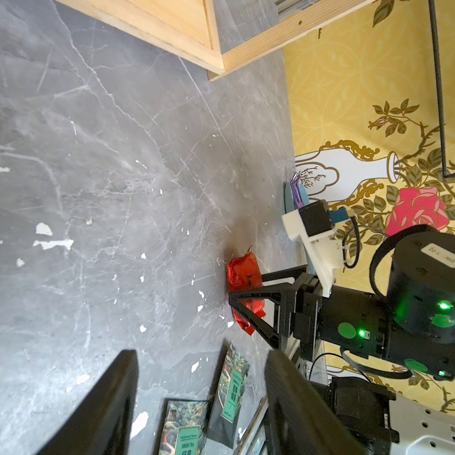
[request] To get the red sachet to the green tea packet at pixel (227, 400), which way does it have to go in the frame: down or up?
1) up
2) down
[reply] 2
[request] Determine whether a 7 in forward translation of the gripper moves the fingertips beyond the point level with the green tea packet.
1) Yes
2) No
[reply] 1
[request] Compared with the gripper, is the green label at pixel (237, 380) farther left?
1) No
2) Yes
[reply] 1
[request] To line up sideways with the green tea packet, should the gripper move to the left or to the right?
1) right
2) left
[reply] 1
[request] On the screen, to get to the red sachet, which vertical direction does the green label need to take?
1) up
2) down
[reply] 1
[request] Should the robot shift its gripper right or left to close the space between the gripper and the red sachet?
1) left
2) right
[reply] 2
